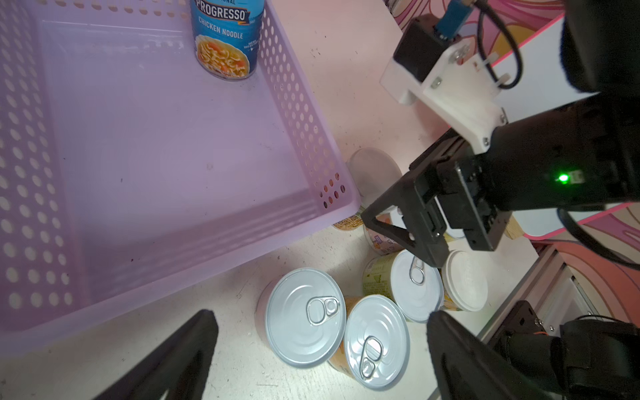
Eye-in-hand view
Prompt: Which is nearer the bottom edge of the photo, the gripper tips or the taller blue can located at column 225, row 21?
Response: The gripper tips.

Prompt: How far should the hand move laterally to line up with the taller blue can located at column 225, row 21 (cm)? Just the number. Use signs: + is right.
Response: -11.0

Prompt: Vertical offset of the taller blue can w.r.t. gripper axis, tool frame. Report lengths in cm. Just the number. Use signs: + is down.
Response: -14.0

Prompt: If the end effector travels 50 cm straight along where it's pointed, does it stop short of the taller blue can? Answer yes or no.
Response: No.

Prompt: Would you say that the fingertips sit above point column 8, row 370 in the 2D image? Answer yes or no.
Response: Yes.

